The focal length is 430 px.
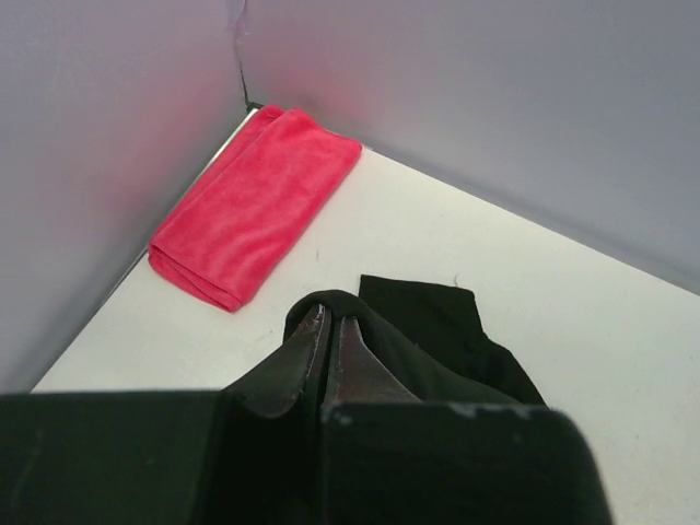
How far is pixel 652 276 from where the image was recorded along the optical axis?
565 mm

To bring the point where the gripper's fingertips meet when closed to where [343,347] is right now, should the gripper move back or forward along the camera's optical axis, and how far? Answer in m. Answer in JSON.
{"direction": "back", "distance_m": 0.046}

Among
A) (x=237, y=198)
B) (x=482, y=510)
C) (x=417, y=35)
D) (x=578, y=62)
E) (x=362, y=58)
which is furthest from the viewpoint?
(x=237, y=198)

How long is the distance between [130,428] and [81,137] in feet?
1.572

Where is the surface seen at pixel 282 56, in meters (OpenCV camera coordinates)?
(-0.085, -0.277, 0.561)

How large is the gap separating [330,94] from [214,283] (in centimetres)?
29.6

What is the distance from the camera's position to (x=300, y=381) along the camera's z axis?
0.083 metres

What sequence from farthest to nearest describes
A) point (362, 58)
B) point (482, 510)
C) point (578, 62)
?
point (362, 58)
point (578, 62)
point (482, 510)

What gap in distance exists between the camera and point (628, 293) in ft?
1.805

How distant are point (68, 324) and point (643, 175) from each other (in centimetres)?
67.7

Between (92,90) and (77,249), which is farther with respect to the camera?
(77,249)

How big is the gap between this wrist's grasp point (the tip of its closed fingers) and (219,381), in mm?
374

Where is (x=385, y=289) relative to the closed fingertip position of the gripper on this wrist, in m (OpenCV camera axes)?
(0.052, 0.010, 0.382)

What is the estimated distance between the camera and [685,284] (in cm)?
56.5

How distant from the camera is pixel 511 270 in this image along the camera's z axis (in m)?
0.557

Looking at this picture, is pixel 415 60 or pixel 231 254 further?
pixel 231 254

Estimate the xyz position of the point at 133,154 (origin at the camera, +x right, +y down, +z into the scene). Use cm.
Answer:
(-24.8, -13.1, 49.5)

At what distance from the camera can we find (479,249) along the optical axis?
1.862ft

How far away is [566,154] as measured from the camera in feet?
1.609

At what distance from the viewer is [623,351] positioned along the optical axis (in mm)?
516

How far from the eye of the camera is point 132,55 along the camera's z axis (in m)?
0.433

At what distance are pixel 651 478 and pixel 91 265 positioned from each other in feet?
2.211

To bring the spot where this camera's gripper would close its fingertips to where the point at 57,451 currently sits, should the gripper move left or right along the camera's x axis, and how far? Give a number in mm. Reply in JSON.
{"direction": "left", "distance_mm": 16}

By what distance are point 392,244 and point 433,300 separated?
93mm

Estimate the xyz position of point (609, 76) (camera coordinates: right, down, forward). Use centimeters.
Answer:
(24.4, -17.8, 39.6)

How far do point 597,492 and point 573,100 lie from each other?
0.489 metres
